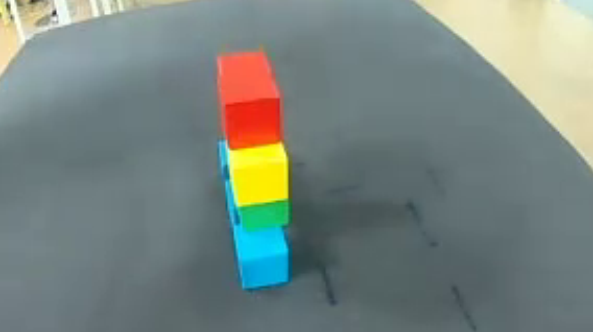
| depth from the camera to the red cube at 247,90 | 23 centimetres |
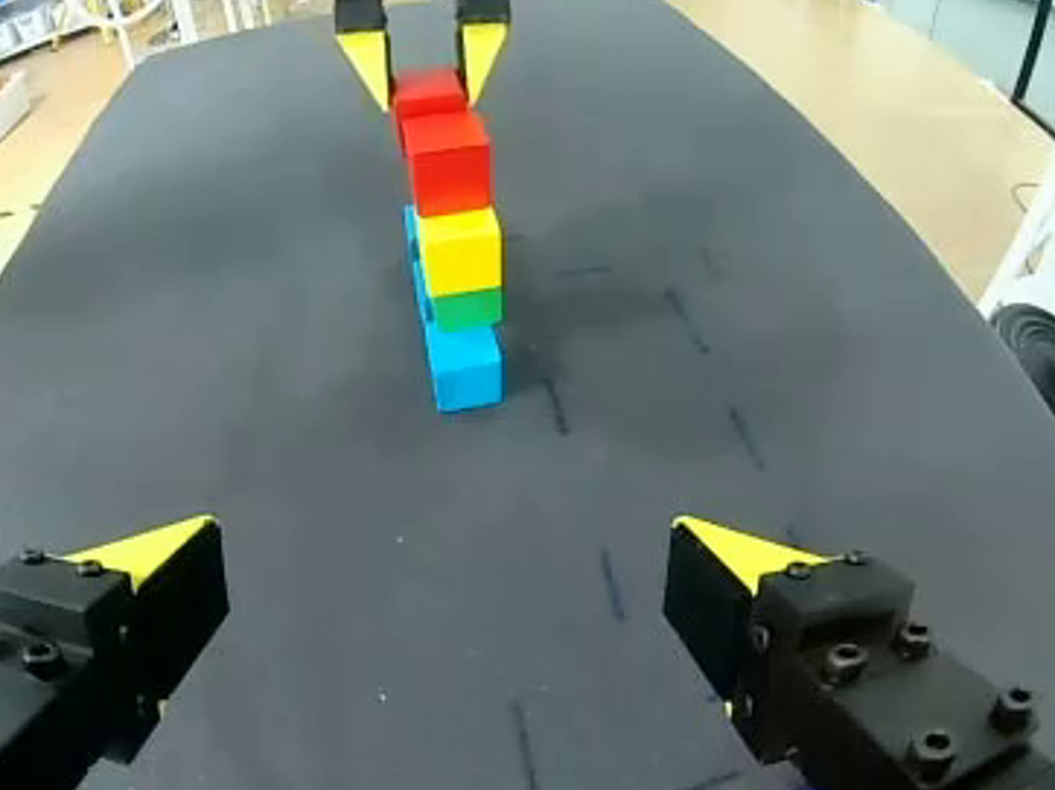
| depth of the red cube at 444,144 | 22 centimetres |
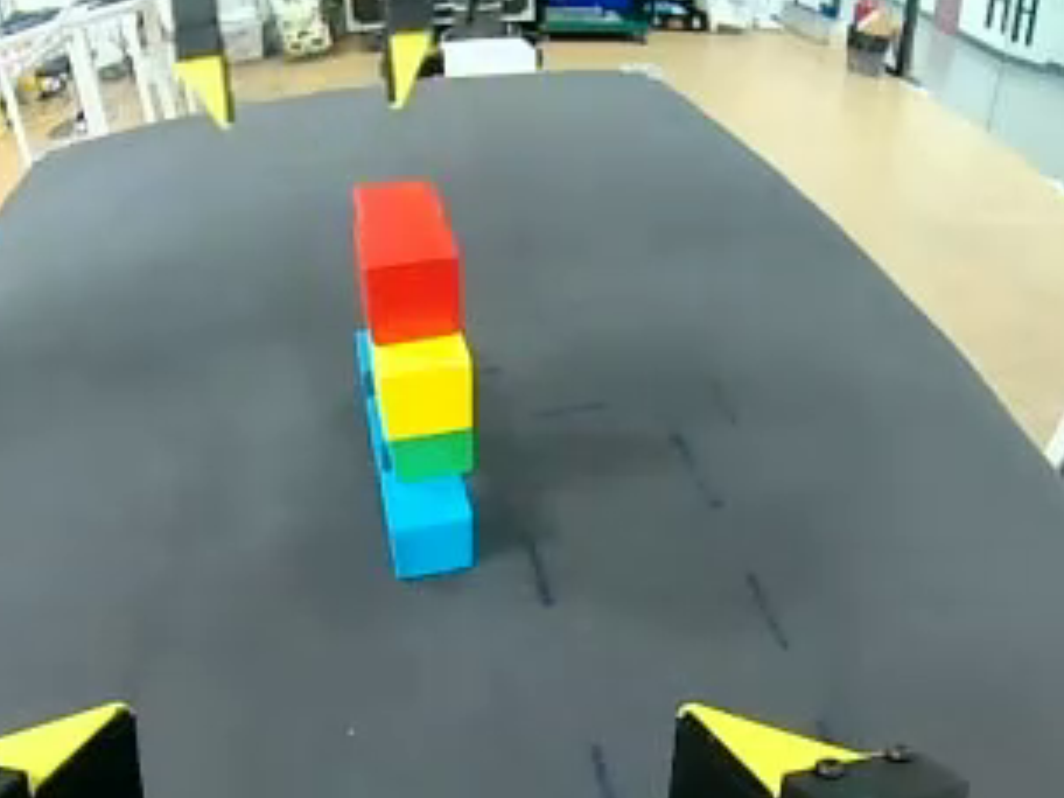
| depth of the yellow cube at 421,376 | 23 centimetres |
